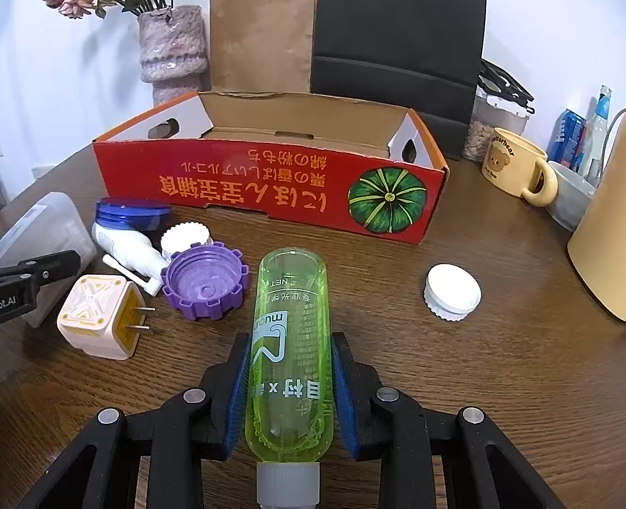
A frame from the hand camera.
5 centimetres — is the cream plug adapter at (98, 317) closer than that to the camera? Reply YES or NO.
NO
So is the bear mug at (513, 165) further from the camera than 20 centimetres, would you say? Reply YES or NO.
YES
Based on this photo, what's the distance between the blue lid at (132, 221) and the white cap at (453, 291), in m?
I get 0.231 metres.
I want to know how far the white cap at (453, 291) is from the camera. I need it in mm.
Estimated at 173 millimetres.
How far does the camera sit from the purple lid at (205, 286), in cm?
The camera is 15.9 centimetres from the purple lid at (205, 286).
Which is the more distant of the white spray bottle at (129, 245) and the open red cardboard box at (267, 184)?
Looks like the open red cardboard box.
